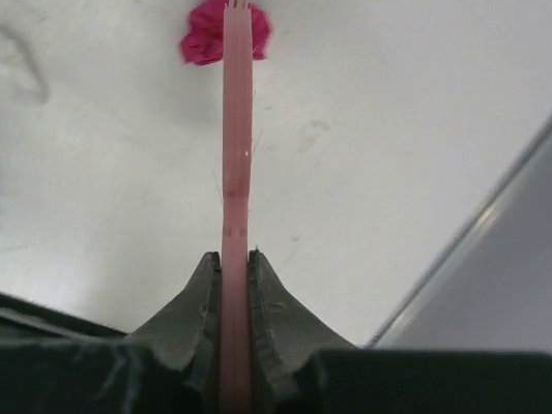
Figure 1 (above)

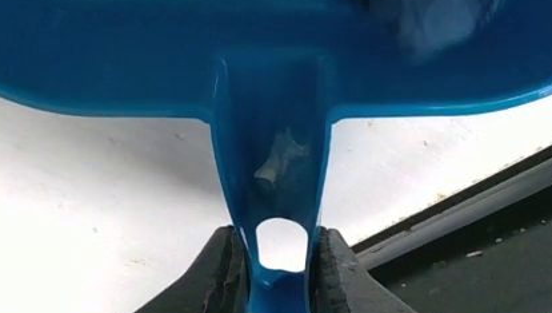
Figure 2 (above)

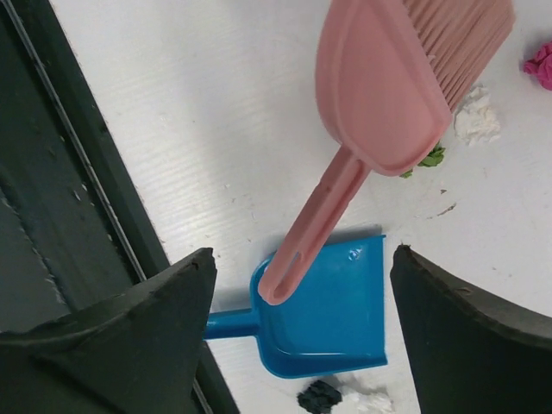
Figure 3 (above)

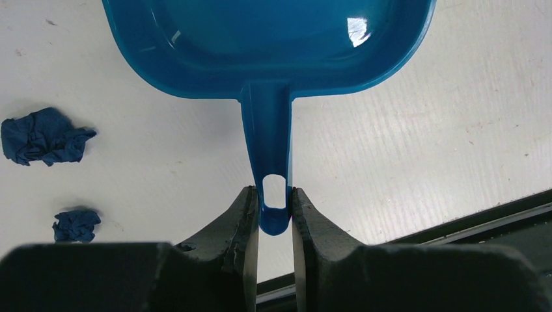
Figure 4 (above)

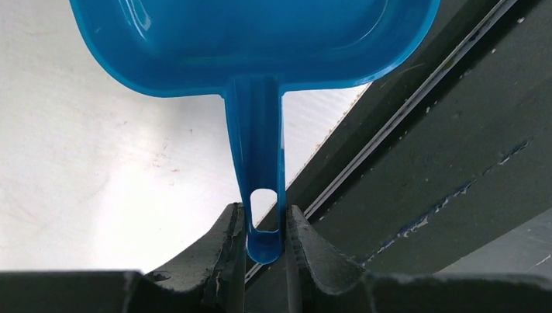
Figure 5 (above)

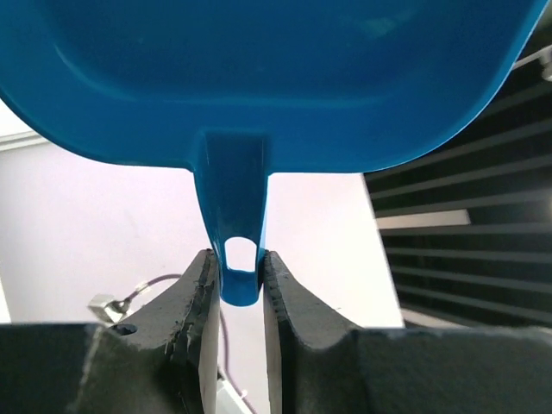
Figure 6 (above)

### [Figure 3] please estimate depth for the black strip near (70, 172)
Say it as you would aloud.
Thirty centimetres

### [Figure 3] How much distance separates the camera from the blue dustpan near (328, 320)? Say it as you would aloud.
Thirty-two centimetres

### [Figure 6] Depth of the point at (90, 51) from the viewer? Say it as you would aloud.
Eleven centimetres

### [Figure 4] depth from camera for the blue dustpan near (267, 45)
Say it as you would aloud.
Twelve centimetres

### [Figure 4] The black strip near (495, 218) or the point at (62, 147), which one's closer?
The point at (62, 147)

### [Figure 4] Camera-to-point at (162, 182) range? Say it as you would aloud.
Twenty-four centimetres

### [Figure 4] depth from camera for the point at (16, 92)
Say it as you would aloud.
Twenty-one centimetres

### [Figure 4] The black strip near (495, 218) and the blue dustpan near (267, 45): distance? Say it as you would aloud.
Twenty-seven centimetres

